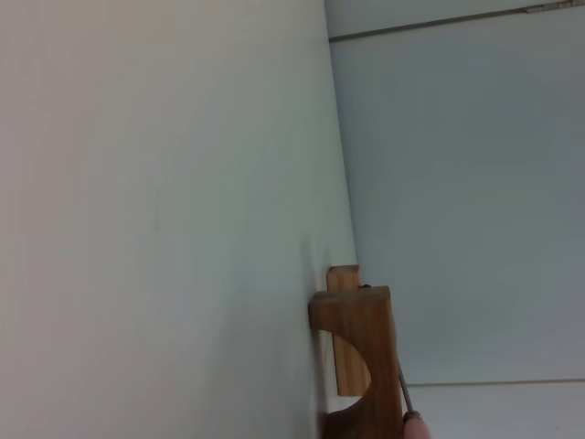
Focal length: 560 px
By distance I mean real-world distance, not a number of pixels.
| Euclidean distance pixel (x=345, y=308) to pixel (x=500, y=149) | 13.8 inches |
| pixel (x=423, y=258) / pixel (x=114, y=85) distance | 20.0 inches |
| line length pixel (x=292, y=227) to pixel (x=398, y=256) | 15.3 inches |
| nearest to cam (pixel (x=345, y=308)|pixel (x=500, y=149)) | Pixel (x=345, y=308) |
